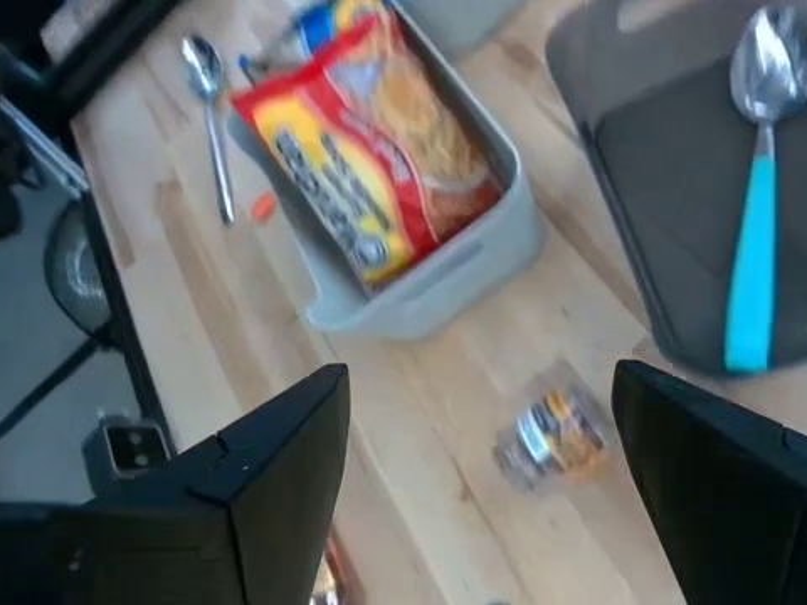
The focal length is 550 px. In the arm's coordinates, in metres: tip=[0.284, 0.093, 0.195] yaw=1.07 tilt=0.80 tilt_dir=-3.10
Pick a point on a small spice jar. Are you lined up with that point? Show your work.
Small spice jar: pixel (550, 437)
Spot straight below the gripper: (649, 441)
Offset right in the picture ≈ -0.038 m
Offset up in the picture ≈ 0.001 m
Picture right, in the arm's axes = (cos(yaw), sin(yaw)) = (cos(1.07), sin(1.07)) = (0.480, 0.877)
Picture up, in the arm's axes = (-sin(yaw), cos(yaw)) = (-0.877, 0.480)
Move = offset right × picture right + offset up × picture up = -0.038 × (0.480, 0.877) + 0.001 × (-0.877, 0.480) = (-0.019, -0.033) m
New position = tip + move = (0.284, 0.093) + (-0.019, -0.033) = (0.265, 0.060) m
Length of the move = √((-0.019)² + (-0.033)²) = 0.038 m
Lined up (within 0.02 m)? 0.038 ≥ 0.02, so no
